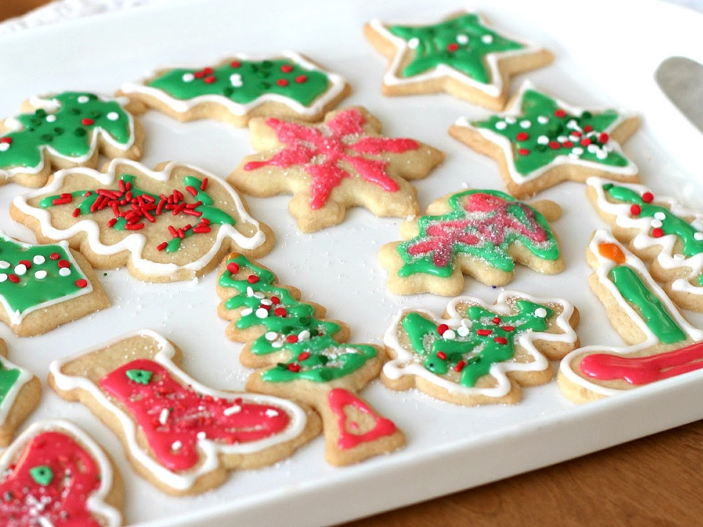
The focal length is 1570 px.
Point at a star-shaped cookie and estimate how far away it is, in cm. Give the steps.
Pixel: (335, 168)
Opposite edges: (240, 161), (436, 166)
Size in the image = sqrt((436 - 240)**2 + (166 - 161)**2) = 196 px
Actual size ~ 7.0 cm
Depth = focal length * actual size / size in the image = 1570 * 7.0 / 196 = 56.1 cm
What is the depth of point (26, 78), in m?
0.60
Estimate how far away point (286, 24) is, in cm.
63.1
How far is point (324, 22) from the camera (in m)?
0.63
